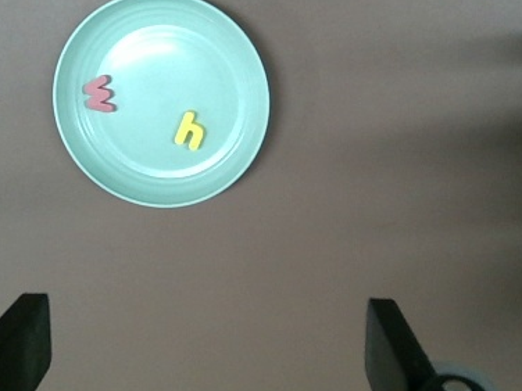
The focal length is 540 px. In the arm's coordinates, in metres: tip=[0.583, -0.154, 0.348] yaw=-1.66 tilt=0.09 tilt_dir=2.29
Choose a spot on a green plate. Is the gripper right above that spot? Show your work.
Green plate: pixel (236, 147)
Going straight down, the gripper lands at: (255, 134)
Gap right in the picture ~ -0.018 m
Gap up in the picture ~ -0.015 m
Picture right, in the arm's axes = (cos(yaw), sin(yaw)) = (cos(-1.66), sin(-1.66)) = (-0.089, -0.996)
Picture up, in the arm's axes = (-sin(yaw), cos(yaw)) = (0.996, -0.089)
Move = gap right * picture right + gap up * picture up = -0.018 * (-0.089, -0.996) + (-0.015) * (0.996, -0.089) = (-0.013, 0.019) m
Goal = tip + move = (0.583, -0.154) + (-0.013, 0.019) = (0.570, -0.135) m
Distance to move = sqrt((-0.013)**2 + 0.019**2) = 0.023 m
Lined up (within 0.02 m)? 0.023 >= 0.02, so no
